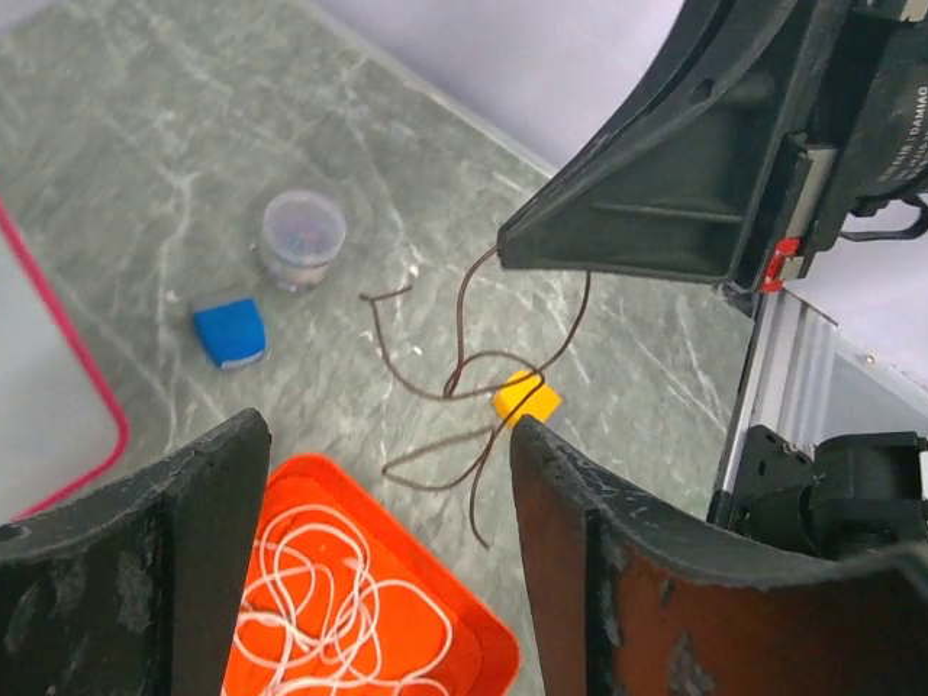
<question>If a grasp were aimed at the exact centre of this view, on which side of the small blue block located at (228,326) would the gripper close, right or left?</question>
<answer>right</answer>
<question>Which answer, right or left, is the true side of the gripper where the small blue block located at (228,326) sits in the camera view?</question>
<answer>left</answer>
